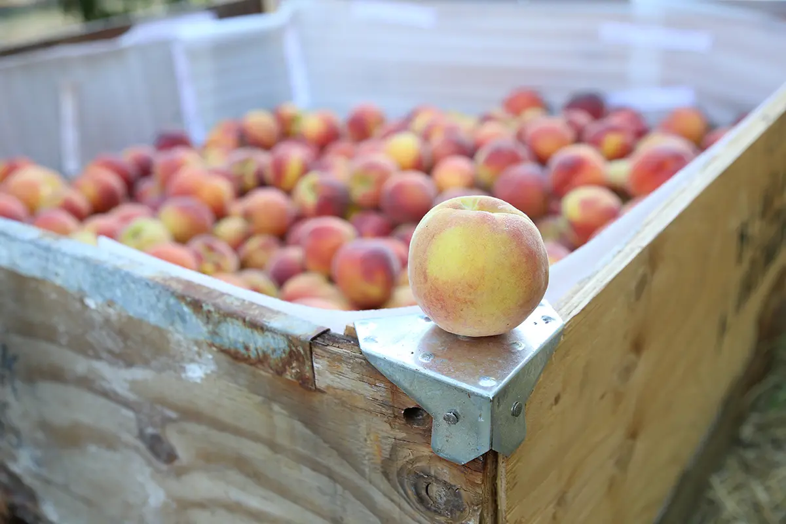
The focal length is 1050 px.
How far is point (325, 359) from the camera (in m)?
0.597
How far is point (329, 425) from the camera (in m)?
0.623
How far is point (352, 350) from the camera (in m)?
0.581
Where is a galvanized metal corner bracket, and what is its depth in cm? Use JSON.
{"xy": [464, 376], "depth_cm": 53.6}
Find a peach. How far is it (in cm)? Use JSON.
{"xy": [478, 265], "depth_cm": 55.4}
